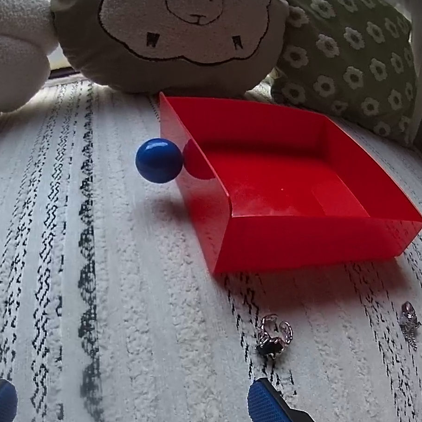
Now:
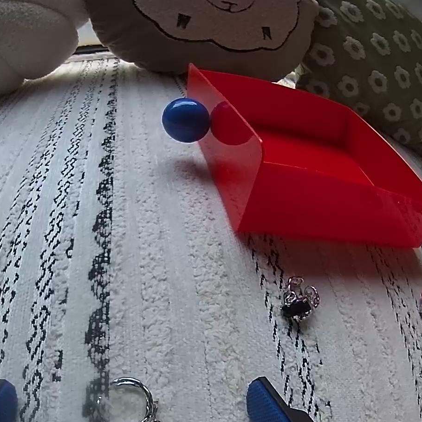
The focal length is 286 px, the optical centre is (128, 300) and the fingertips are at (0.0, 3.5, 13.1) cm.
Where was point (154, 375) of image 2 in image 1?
[142, 420]
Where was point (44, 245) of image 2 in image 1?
[35, 304]
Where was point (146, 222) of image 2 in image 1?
[127, 273]
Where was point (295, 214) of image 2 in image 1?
[268, 253]
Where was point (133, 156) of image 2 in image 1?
[111, 199]
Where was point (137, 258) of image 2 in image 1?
[121, 312]
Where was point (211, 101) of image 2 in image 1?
[182, 138]
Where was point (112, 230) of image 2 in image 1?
[96, 285]
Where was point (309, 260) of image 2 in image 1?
[285, 294]
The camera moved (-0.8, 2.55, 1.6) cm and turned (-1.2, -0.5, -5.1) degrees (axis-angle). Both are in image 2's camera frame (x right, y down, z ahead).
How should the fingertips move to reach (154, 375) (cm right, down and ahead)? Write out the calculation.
Same point in image 1: (142, 420)
Lens distortion: too large to triangulate
Estimated depth: about 12.0 cm
Right of the camera = (x - centre x) * depth / focal length = (154 - 128) * 12.0 / 286 = 1.1 cm
Down from the camera = (y - centre y) * depth / focal length = (375 - 300) * 12.0 / 286 = 3.1 cm
Offset = (right, down, depth) - fingertips = (1.1, 3.1, 12.0) - (0.0, 3.5, 13.1) = (1.1, -0.4, -1.1) cm
Between the fingers? yes
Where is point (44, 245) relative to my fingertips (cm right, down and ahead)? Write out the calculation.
Same point in image 1: (35, 304)
Lens distortion: small
Without the rotation = (35, 304) rotated by (1.2, 0.5, 5.1) degrees = (38, 290)
Parallax in y = 290 - 245 = 45 px
Pixels from centre = 290 - 300 = -10 px
Depth = (focal length * move down - pixels from centre * move ahead) / parallax = (286 * 2.55 - (-10) * 1.6) / 45 = (729.3 - (-16)) / 45 = 745.3 / 45 = 16.6 cm
Right of the camera: about -5.1 cm
Down from the camera: about -3.3 cm
Offset = (right, down, depth) - fingertips = (-5.1, -3.3, 16.6) - (0.0, 3.5, 13.1) = (-5.1, -6.8, 3.5) cm
Between the fingers? no
